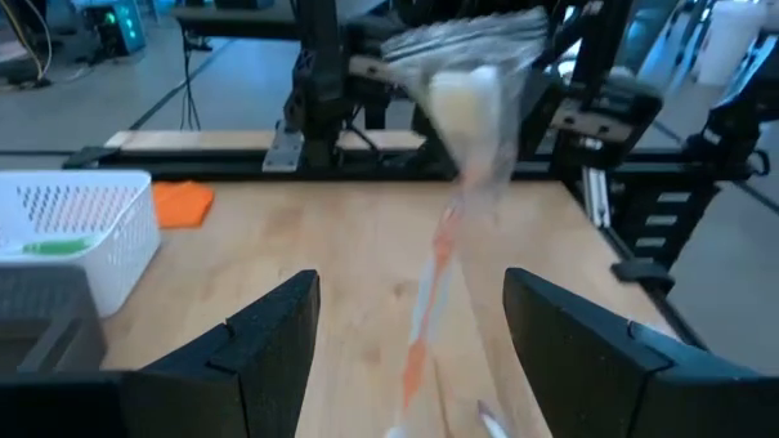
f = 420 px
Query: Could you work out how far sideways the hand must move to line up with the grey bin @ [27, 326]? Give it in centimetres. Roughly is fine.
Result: Probably 33 cm left.
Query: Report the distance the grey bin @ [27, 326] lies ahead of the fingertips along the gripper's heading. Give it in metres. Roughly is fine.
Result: The grey bin @ [27, 326]: 0.22 m.
